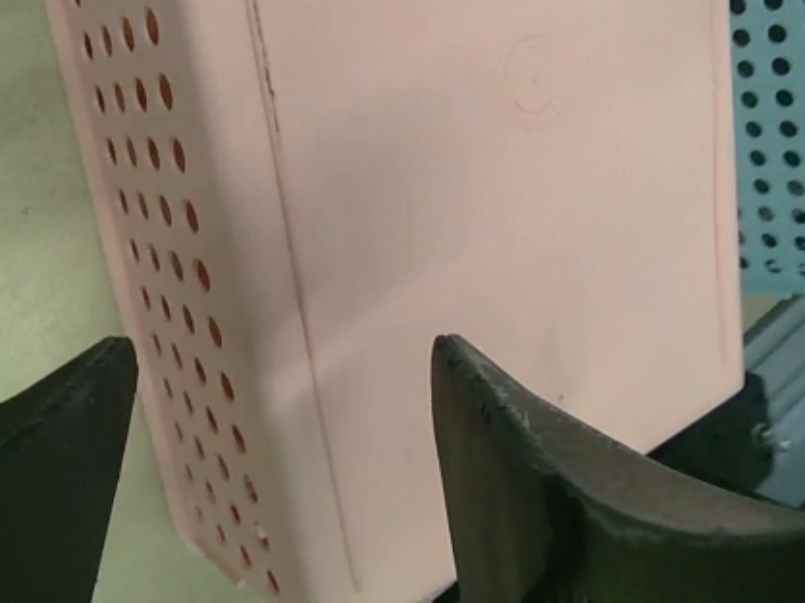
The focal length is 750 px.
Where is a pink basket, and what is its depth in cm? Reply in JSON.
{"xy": [468, 143], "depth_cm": 19.4}
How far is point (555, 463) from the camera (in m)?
0.083
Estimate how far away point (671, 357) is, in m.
0.252
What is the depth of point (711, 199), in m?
0.254
